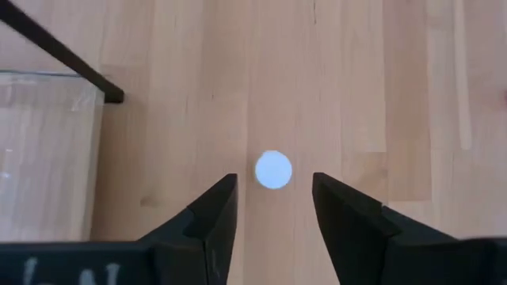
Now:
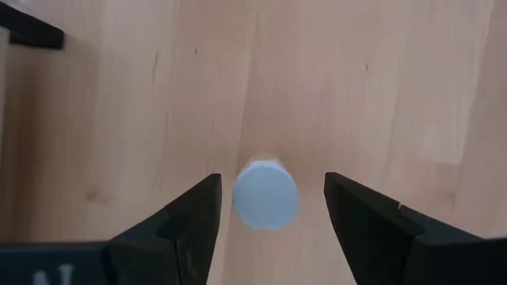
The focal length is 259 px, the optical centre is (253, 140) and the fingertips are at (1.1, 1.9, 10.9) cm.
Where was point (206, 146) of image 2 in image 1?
[224, 156]
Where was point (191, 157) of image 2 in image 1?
[215, 164]
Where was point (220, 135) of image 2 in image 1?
[233, 148]
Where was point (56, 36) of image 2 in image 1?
[120, 93]
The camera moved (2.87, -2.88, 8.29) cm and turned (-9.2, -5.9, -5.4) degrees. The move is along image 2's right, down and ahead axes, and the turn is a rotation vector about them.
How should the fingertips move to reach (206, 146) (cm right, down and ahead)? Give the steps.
In image 1: (224, 156)
Lens distortion: small
Corrected for the turn = (224, 156) rotated by (9.2, 5.9, 5.4) degrees = (251, 113)
Disparity in x = 251 − 206 = 45 px
Pixels from centre = 251 − 253 = -2 px
Depth = (focal length × move right − pixels from centre × move ahead) / disparity = (259 × 2.87 − (-2) × 8.29) / 45 = (743.33 − (-16.58)) / 45 = 759.91 / 45 = 16.9 cm
Right of the camera = (x − centre x) × depth / focal length = (206 − 253) × 16.9 / 259 = -3.1 cm
Down from the camera = (y − centre y) × depth / focal length = (146 − 140) × 16.9 / 259 = 0.4 cm
Offset = (right, down, depth) − fingertips = (-3.1, 0.4, 16.9) − (1.1, 1.9, 10.9) = (-4.2, -1.5, 6.0) cm
If I closed now, would that point be between the fingertips? no
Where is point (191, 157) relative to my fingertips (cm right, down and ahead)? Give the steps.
In image 1: (215, 164)
Lens distortion: small
Corrected for the turn = (215, 164) rotated by (9.2, 5.9, 5.4) degrees = (242, 120)
Disparity in x = 242 − 191 = 51 px
Pixels from centre = 242 − 253 = -11 px
Depth = (focal length × move right − pixels from centre × move ahead) / disparity = (259 × 2.87 − (-11) × 8.29) / 51 = (743.33 − (-91.19)) / 51 = 834.52 / 51 = 16.4 cm
Right of the camera = (x − centre x) × depth / focal length = (191 − 253) × 16.4 / 259 = -3.9 cm
Down from the camera = (y − centre y) × depth / focal length = (157 − 140) × 16.4 / 259 = 1.1 cm
Offset = (right, down, depth) − fingertips = (-3.9, 1.1, 16.4) − (1.1, 1.9, 10.9) = (-5.0, -0.8, 5.5) cm
If I closed now, would that point be between the fingertips? no
